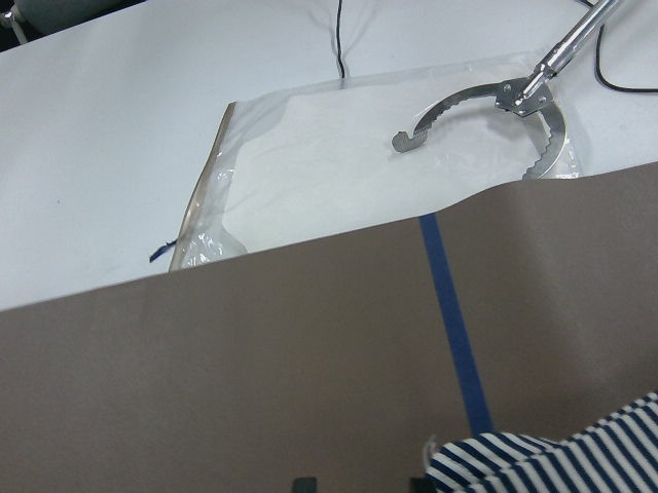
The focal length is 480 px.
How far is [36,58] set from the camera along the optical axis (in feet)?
2.776

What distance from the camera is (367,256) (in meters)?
0.290

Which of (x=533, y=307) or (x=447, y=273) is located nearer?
(x=533, y=307)

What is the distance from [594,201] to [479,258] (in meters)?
0.072

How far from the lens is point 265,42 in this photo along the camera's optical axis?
66.1 centimetres

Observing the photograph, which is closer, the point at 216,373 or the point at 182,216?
the point at 216,373

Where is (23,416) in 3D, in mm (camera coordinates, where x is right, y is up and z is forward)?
(-192, -105, 299)

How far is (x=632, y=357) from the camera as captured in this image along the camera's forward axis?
21.9 centimetres

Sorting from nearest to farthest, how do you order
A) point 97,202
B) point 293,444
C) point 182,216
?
point 293,444 < point 182,216 < point 97,202

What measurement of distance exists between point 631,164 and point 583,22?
0.155 metres

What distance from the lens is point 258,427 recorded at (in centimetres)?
25.1

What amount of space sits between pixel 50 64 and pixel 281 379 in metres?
0.811

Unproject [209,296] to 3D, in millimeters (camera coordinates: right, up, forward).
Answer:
(-77, -30, 308)

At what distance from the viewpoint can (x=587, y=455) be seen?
0.175 metres

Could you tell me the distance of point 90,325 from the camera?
0.323 m

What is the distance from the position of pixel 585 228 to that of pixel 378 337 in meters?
0.127

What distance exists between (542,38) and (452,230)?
352 millimetres

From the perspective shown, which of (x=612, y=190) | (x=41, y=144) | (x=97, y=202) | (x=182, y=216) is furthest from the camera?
(x=41, y=144)

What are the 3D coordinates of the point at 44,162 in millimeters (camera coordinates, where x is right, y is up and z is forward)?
(-386, 117, 647)

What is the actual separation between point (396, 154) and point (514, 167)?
11.0 centimetres

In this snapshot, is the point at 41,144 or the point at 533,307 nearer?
the point at 533,307

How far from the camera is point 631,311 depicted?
0.230m

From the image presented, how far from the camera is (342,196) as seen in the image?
45.7cm
